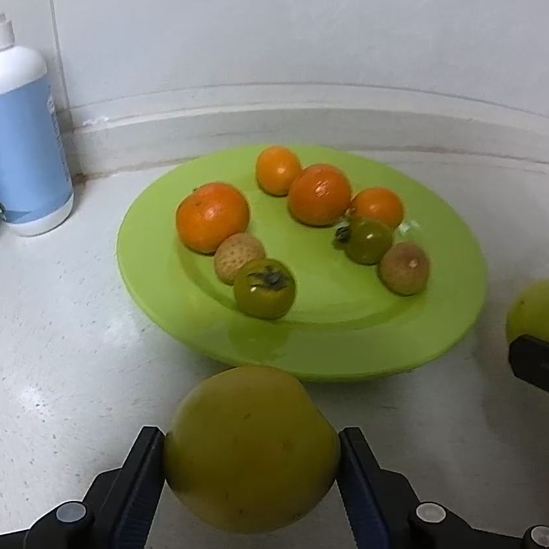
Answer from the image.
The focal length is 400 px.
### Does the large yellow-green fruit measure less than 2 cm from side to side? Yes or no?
No

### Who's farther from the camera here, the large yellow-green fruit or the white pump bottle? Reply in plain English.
Looking at the large yellow-green fruit and the white pump bottle, the one further back is the white pump bottle.

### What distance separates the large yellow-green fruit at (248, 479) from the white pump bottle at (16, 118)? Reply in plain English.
The estimated distance from the white pump bottle to the large yellow-green fruit is 23.6 cm.

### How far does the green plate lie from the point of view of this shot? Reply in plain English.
The green plate sits 19.8 cm from the camera.

